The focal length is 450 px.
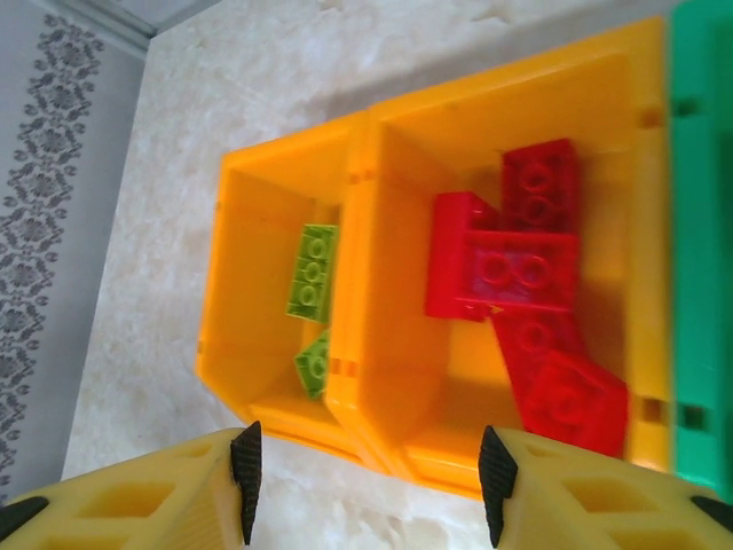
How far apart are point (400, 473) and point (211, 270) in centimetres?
16.3

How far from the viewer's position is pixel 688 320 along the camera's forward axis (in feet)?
0.41

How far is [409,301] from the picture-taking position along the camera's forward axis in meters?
0.22

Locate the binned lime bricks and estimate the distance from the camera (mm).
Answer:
(312, 270), 306 mm

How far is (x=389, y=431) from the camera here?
20.7cm

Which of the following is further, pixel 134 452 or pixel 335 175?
pixel 134 452

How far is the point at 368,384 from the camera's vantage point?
19.7 cm

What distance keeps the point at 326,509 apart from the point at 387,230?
19.7 cm

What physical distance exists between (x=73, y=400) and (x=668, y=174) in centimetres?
73.9

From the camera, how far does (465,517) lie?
235mm

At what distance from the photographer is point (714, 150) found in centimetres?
12.6

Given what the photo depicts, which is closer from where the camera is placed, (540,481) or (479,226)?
(540,481)

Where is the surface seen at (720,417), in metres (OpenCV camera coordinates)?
(0.092, 0.036, 0.116)

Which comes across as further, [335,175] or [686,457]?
[335,175]

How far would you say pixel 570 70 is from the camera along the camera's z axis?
0.516 feet

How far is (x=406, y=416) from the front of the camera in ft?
0.71

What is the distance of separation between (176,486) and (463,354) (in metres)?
0.20

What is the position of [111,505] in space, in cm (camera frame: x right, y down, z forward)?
(-3.9, 3.4, 6.7)

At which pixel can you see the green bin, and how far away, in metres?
(699, 229), 0.125 metres
